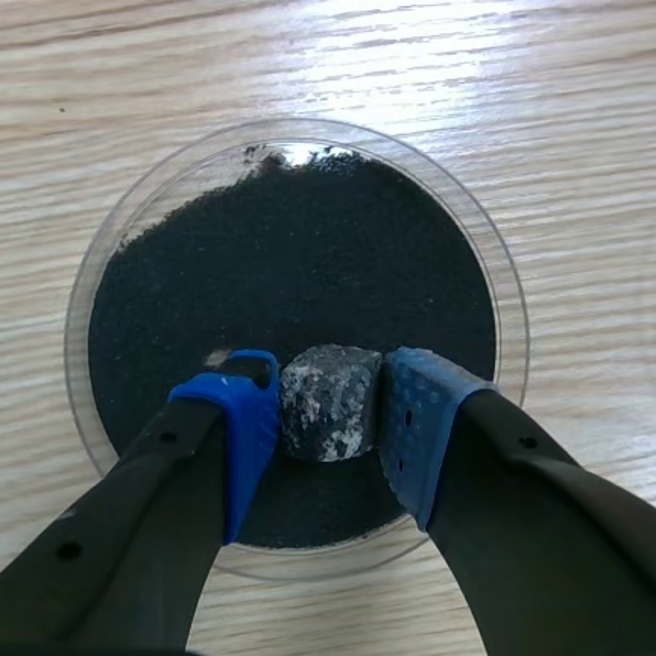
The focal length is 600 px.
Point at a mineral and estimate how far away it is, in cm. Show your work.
Position in the image: (322, 394)
Edges: (281, 399), (375, 407)
Span in pixels = √((375 − 281)² + (407 − 399)²) = 94 px
Real span ≈ 2.2 cm
Distance = focal length × real span ÷ span in pixels = 600 × 2.2 ÷ 94 = 14.0 cm
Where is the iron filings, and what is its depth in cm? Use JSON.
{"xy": [284, 258], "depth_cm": 12.9}
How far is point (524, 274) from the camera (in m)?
0.13
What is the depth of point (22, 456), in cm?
13.2
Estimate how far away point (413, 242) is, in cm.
13.0
